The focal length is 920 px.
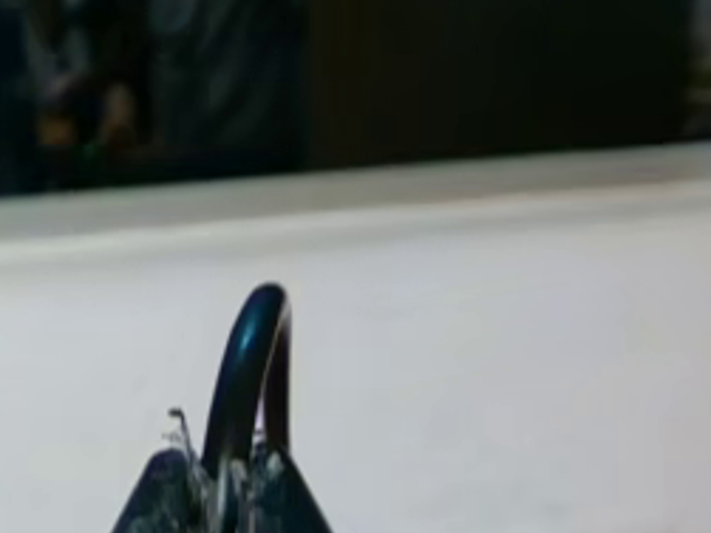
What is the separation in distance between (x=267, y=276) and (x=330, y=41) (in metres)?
0.15

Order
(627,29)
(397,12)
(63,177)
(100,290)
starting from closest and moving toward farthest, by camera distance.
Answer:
(100,290), (63,177), (397,12), (627,29)

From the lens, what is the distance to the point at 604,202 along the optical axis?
1.882ft

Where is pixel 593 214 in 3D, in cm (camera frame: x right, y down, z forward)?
(13.8, -3.2, 57.4)

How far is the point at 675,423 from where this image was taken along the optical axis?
2.135ft

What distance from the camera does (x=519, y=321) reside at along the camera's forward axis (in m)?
0.58

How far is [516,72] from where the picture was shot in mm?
607

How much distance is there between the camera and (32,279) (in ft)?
1.48

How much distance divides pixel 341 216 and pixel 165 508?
43.2cm

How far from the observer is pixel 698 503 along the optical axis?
67.9 cm

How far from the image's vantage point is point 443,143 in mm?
602

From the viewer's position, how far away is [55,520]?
0.49 metres

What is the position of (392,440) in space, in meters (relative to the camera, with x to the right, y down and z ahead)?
(0.019, 0.103, 0.570)

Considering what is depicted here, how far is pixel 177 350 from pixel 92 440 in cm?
6.8

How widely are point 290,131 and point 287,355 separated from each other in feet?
0.45

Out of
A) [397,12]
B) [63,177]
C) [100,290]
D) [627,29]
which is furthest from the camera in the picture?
[627,29]

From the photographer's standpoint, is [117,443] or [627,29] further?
[627,29]

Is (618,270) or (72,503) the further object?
(618,270)

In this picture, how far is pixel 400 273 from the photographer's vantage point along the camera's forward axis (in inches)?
21.19

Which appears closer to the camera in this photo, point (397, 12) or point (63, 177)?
point (63, 177)

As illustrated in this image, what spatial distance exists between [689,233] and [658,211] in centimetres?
3.0

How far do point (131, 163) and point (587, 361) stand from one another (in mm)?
308

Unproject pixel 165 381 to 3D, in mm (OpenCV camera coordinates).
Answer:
(-104, 62, 497)
